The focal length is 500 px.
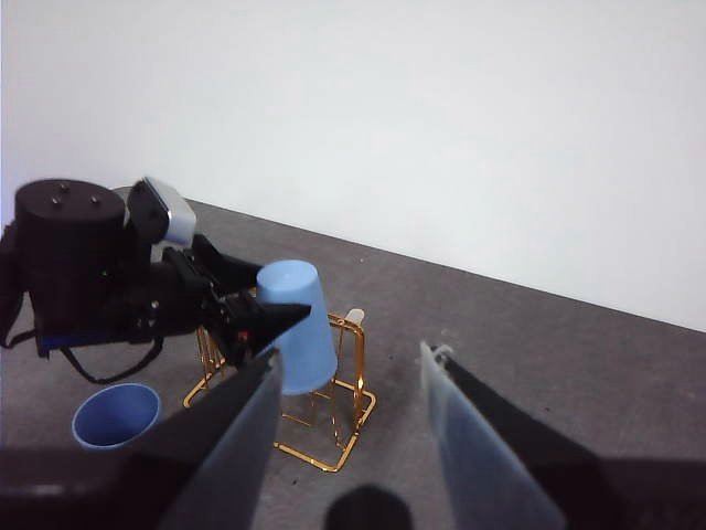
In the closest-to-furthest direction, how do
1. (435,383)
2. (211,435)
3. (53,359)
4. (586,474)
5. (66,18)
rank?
(586,474), (211,435), (435,383), (53,359), (66,18)

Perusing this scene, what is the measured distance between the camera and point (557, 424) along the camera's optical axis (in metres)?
0.651

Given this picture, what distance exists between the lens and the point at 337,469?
57.6cm

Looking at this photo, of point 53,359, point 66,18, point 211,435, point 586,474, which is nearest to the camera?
point 586,474

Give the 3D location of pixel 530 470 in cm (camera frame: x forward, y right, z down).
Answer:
(7.6, 2.6, 3.2)

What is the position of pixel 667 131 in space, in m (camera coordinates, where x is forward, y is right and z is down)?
(0.702, 0.430, -0.185)

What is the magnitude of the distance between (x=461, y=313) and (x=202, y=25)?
2.227 ft

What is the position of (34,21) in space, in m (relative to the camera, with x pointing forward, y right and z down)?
(1.005, -0.664, -0.491)

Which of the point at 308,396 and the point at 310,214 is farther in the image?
the point at 310,214

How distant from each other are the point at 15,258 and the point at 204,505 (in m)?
0.332

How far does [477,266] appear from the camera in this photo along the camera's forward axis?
0.933 m

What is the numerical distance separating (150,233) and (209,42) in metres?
0.671

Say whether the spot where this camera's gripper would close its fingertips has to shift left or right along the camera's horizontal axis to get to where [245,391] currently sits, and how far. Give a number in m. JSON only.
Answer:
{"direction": "left", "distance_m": 0.023}

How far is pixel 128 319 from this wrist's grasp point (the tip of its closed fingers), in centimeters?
28.6

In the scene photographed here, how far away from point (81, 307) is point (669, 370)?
2.544 ft

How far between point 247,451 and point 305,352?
1.159 ft

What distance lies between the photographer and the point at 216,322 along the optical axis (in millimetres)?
388

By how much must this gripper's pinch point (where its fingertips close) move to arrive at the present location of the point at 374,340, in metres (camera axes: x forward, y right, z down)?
(0.631, 0.020, 0.093)

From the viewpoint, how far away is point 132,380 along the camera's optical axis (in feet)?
2.216

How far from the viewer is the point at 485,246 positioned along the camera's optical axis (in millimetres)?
906

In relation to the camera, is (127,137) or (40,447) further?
(127,137)

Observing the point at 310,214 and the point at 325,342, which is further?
the point at 310,214

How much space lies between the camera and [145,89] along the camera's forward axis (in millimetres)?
1001

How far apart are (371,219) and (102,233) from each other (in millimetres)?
668

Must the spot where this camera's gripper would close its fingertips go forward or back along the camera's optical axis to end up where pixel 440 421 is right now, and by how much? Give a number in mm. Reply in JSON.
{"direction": "back", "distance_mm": 18}

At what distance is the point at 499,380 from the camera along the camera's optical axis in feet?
2.334

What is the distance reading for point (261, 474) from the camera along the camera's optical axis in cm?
11.1
